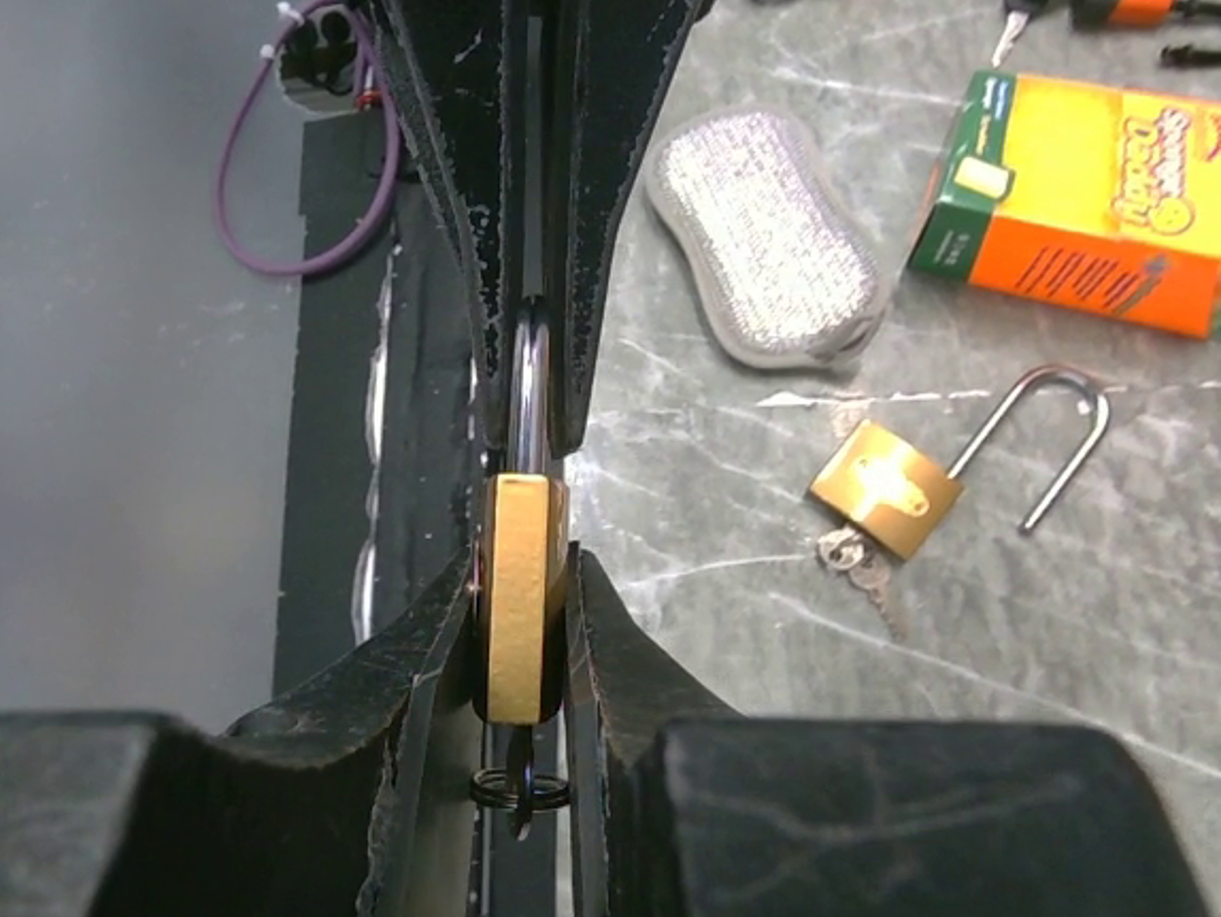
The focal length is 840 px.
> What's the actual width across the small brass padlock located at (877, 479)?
55 mm.
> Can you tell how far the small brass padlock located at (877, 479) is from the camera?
393 mm.
